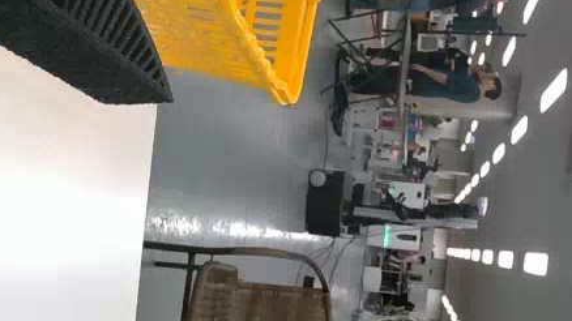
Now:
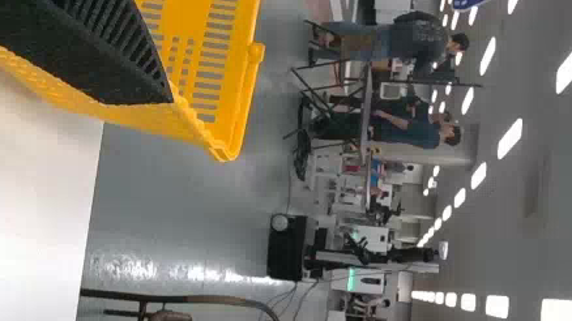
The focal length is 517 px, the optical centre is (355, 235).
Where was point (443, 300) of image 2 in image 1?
[479, 257]
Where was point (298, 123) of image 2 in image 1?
[335, 77]
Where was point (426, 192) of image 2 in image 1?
[463, 148]
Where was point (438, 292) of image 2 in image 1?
[474, 249]
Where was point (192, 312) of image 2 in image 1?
[238, 263]
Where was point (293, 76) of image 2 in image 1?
[330, 28]
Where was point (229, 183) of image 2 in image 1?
[268, 138]
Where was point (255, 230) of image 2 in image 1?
[293, 186]
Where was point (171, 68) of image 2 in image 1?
[229, 10]
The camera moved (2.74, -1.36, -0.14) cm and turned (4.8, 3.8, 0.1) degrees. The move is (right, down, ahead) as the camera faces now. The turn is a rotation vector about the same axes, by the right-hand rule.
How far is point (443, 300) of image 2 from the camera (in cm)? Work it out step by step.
Same point in image 1: (479, 257)
Lens distortion: small
Without the rotation = (479, 257) rotated by (-4.8, -3.8, -0.1) degrees = (444, 300)
Parallax in x = 444 - 443 = 1 px, too small to triangulate
Depth by eye ~ 954.2 cm
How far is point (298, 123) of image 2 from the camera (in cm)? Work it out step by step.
Same point in image 1: (335, 77)
Lens distortion: small
Without the rotation = (335, 77) rotated by (-4.8, -3.8, -0.1) degrees = (301, 123)
Parallax in x = 301 - 298 = 3 px, too small to triangulate
Depth by eye ~ 535.7 cm
